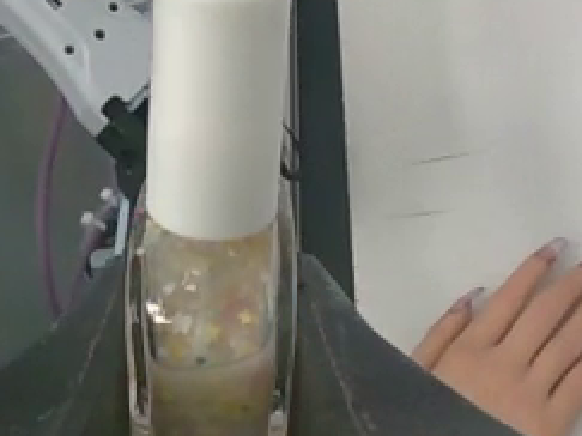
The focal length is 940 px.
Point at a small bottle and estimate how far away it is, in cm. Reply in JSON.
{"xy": [211, 240], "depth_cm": 11.2}
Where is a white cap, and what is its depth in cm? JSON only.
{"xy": [223, 5], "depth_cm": 10.0}
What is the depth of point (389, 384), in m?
0.093
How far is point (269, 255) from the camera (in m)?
0.115
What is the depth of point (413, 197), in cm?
59.3
